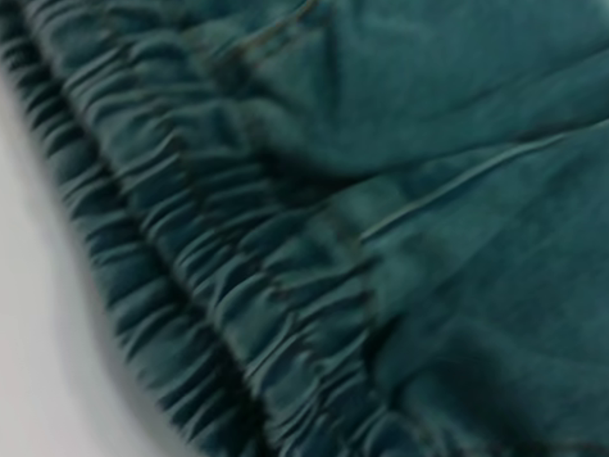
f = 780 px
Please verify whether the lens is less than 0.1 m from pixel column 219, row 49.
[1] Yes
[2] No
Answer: 2
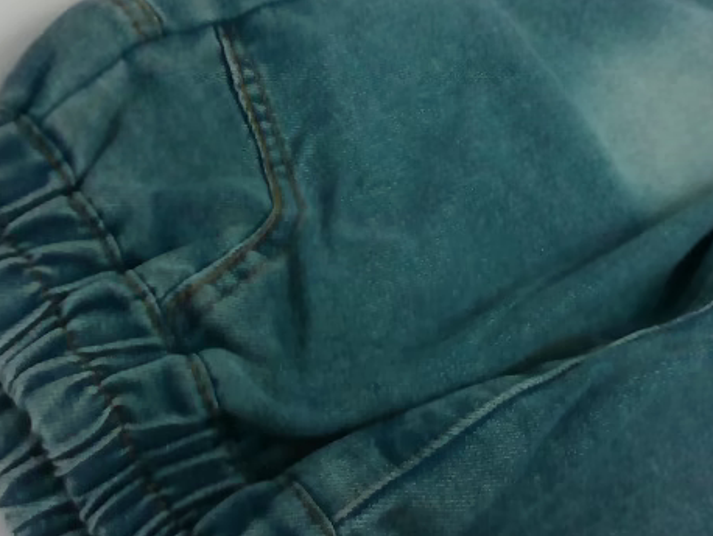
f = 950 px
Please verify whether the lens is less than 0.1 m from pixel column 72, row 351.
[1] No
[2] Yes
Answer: 1
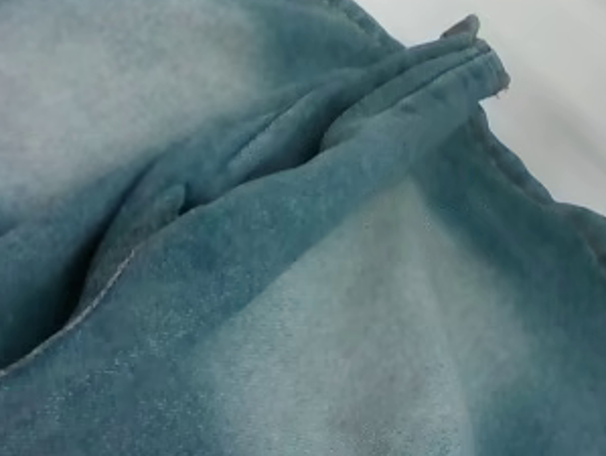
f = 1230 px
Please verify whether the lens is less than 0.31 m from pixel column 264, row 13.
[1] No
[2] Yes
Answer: 1
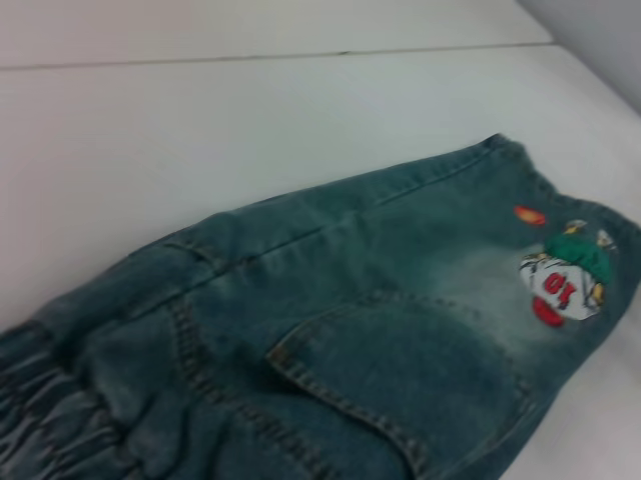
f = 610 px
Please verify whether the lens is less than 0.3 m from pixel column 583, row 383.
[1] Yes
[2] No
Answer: 2
